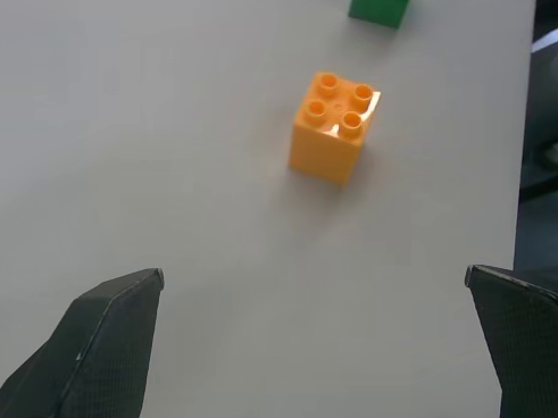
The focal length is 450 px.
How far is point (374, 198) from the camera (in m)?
0.216
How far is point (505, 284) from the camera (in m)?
0.087
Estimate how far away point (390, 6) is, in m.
0.248
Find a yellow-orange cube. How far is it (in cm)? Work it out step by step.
Pixel: (332, 119)
Endpoints: (297, 115), (364, 139)
Size in pixels = sqrt((364 - 297)^2 + (139 - 115)^2) = 71 px
True size ≈ 3.2 cm
Depth = focal length * true size / size in pixels = 450 * 3.2 / 71 = 20.3 cm
